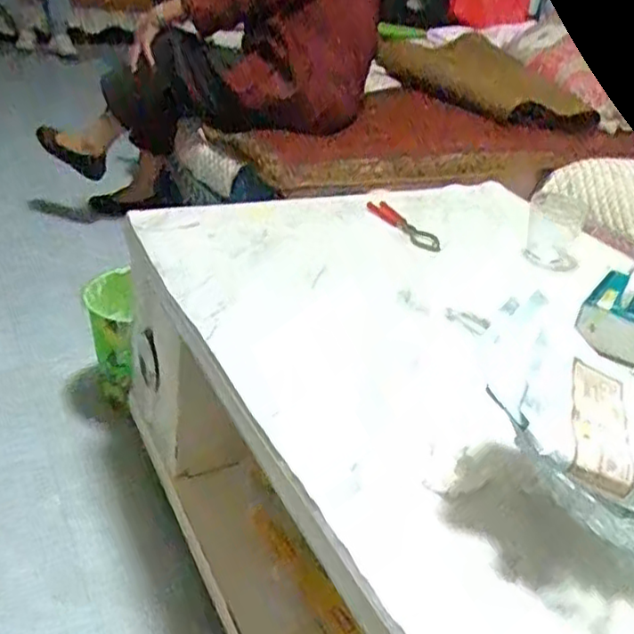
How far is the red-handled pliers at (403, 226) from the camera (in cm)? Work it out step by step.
Opposite edges: (368, 202), (440, 250)
Actual size parallel to the image plane ≈ 14.0 cm
Size in the image = √((440 − 368)² + (250 − 202)²) = 87 px
Focal length ≈ 670 px
Distance = focal length × actual size / size in the image = 670 × 14.0 / 87 = 107.8 cm
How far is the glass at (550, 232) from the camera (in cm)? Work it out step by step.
Opposite edges: (560, 194), (548, 269)
Actual size parallel to the image plane ≈ 11.8 cm
Size in the image = √((560 − 548)² + (269 − 194)²) = 76 px
Distance = focal length × actual size / size in the image = 670 × 11.8 / 76 = 104.0 cm
